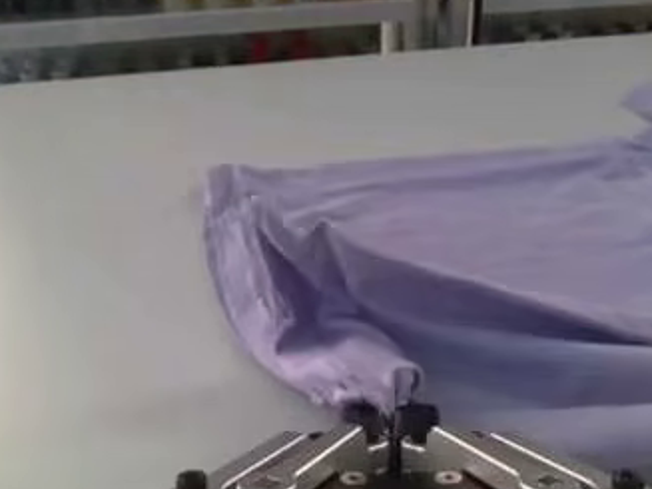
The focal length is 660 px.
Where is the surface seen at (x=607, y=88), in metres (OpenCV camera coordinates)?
(0.246, -0.136, 0.568)

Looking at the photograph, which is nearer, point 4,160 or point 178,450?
point 178,450

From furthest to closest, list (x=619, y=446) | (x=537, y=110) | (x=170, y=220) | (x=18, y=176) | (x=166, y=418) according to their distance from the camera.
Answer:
1. (x=537, y=110)
2. (x=18, y=176)
3. (x=170, y=220)
4. (x=166, y=418)
5. (x=619, y=446)

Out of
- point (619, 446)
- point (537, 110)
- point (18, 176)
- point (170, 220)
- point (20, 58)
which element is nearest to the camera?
point (619, 446)

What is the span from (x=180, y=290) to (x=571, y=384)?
0.651 feet

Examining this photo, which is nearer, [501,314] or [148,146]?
[501,314]

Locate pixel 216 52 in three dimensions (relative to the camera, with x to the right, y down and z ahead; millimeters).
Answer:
(-215, -376, 1307)

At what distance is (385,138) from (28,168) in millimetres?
256

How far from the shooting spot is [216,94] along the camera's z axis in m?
0.57

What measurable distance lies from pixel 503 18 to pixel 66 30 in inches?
33.70

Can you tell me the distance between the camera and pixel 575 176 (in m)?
0.42

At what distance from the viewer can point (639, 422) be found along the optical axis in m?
0.24

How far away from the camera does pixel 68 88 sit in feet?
1.95

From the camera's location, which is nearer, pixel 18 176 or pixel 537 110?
pixel 18 176

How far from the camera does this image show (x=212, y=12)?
3.543 feet

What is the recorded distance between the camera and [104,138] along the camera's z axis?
50.5 cm

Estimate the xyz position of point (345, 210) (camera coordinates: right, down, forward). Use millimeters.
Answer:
(12, -20, 389)

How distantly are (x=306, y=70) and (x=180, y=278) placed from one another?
1.047ft

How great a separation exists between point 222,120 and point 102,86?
14.2cm

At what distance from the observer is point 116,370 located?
11.84 inches

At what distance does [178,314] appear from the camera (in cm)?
33.3

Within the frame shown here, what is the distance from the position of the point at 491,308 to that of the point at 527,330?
1.8cm

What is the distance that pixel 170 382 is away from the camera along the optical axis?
294 mm
